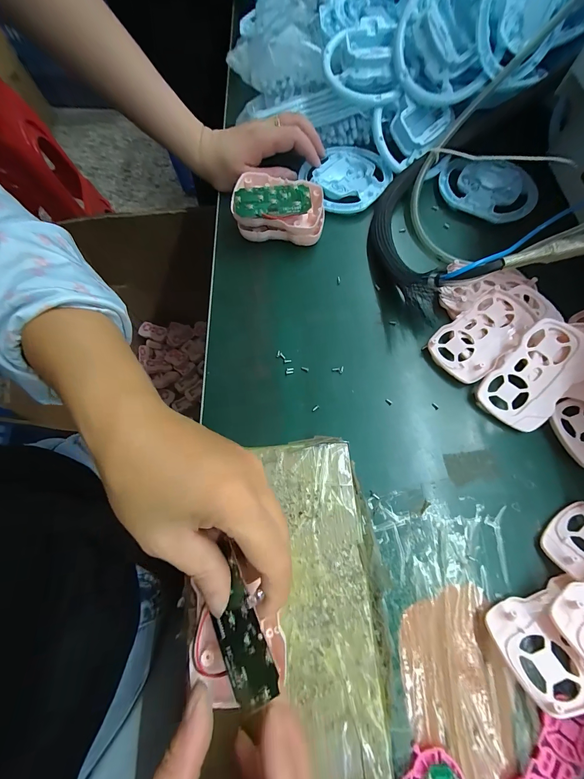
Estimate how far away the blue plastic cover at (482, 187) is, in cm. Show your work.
Endpoints: (437, 188), (538, 194)
Physical size ≈ 11.2 cm
Apparent size = √((538 − 437)² + (194 − 188)²) = 101 px
Focal length ≈ 300 px
Distance = focal length × physical size ÷ apparent size = 300 × 11.2 ÷ 101 = 33.3 cm
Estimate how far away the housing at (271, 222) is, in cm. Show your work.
Endpoints: (230, 209), (324, 209)
Physical size ≈ 9.9 cm
Apparent size = 324 − 230 = 94 px
Distance = focal length × physical size ÷ apparent size = 300 × 9.9 ÷ 94 = 31.6 cm
